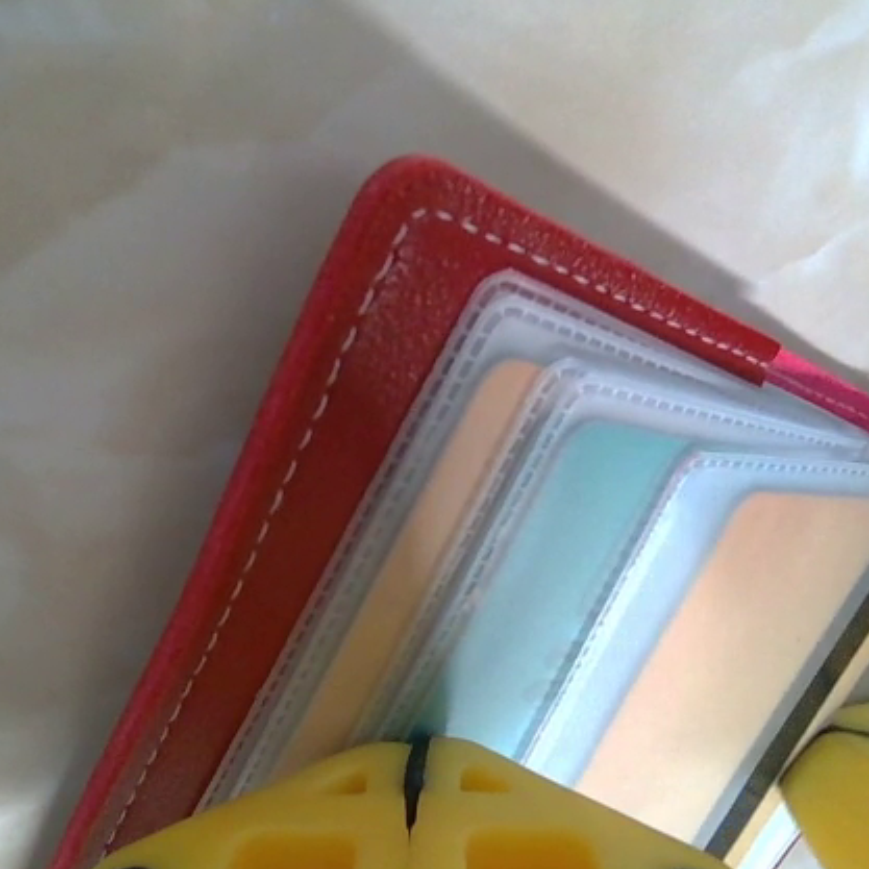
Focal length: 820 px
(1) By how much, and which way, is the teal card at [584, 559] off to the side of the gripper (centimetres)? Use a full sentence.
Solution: Relative to the jaws, the side-to-side position of the teal card at [584, 559] is 1.9 cm right.
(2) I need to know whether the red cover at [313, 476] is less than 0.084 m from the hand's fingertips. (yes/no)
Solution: yes
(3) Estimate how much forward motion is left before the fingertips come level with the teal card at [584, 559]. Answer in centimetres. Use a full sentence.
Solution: Only counting the approach direction, the teal card at [584, 559] is forward of the fingertip plane by 0.9 cm.
